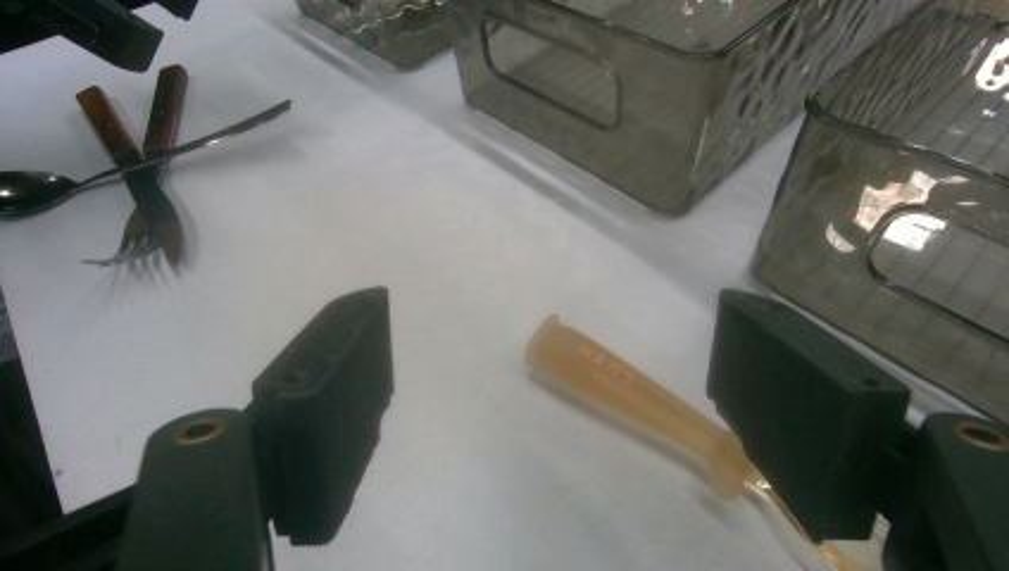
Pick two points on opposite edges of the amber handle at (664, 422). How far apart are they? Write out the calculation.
Actual size ~ 7.8 cm
Edges: (535, 336), (747, 477)
Size in the image = sqrt((747 - 535)**2 + (477 - 336)**2) = 255 px
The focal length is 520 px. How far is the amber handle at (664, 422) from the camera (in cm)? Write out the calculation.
Depth = focal length * actual size / size in the image = 520 * 7.8 / 255 = 15.9 cm
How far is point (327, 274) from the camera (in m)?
0.231
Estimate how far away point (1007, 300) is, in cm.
18.4
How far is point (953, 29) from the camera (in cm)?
22.0
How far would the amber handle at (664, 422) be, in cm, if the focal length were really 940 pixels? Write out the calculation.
Depth = focal length * actual size / size in the image = 940 * 7.8 / 255 = 28.8 cm
